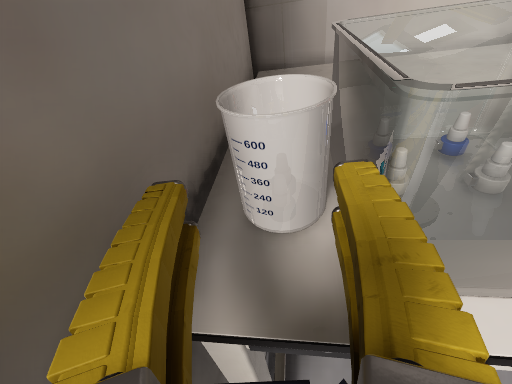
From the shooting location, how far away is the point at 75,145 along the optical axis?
0.482 ft

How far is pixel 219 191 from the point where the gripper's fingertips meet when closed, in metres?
0.168

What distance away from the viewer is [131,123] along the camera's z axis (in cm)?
19.7

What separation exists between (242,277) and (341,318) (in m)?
0.082

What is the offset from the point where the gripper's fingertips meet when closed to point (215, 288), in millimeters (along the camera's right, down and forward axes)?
(-37, 72, 58)

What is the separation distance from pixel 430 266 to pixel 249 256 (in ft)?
0.557

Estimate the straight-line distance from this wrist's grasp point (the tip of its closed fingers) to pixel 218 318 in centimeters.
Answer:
10.0

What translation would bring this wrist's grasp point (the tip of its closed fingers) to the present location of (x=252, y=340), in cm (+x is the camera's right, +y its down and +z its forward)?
(-0.6, 9.7, 2.8)

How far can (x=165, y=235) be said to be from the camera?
3.92 inches

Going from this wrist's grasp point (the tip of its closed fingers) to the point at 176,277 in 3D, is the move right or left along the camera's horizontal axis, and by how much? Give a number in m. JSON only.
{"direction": "left", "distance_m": 0.041}

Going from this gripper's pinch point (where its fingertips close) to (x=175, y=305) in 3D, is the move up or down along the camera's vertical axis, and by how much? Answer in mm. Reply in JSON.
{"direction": "down", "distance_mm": 40}

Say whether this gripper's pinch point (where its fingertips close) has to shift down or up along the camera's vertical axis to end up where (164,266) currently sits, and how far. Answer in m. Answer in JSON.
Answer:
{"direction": "down", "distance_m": 0.019}

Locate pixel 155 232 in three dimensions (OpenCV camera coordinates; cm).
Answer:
(-4.1, 1.7, 10.1)

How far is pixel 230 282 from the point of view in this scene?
207 millimetres

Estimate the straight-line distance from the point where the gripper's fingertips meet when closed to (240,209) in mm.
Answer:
132

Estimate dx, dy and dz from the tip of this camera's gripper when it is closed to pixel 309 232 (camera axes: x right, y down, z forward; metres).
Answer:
(0.049, 0.031, 0.091)

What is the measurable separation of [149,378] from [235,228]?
201 millimetres

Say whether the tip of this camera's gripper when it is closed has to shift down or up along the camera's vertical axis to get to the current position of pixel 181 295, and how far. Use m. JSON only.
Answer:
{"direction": "down", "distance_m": 0.038}

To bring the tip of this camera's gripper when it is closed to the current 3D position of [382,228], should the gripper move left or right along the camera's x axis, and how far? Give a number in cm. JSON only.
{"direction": "right", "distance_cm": 4.1}

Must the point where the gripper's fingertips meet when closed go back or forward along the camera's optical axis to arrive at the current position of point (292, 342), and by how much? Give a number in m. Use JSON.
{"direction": "forward", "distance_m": 0.022}
